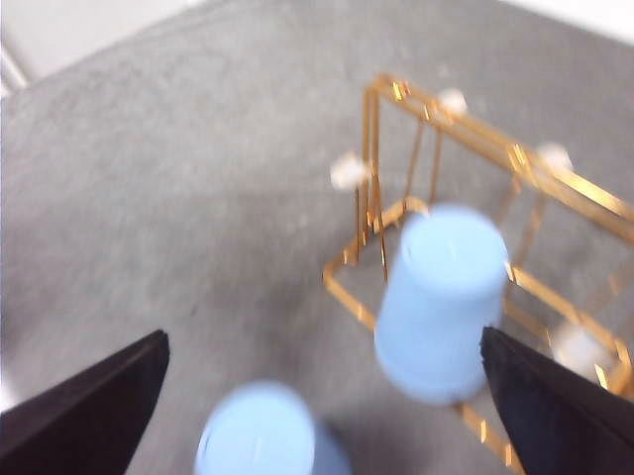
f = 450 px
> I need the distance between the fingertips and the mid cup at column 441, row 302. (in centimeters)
That's about 13 centimetres.
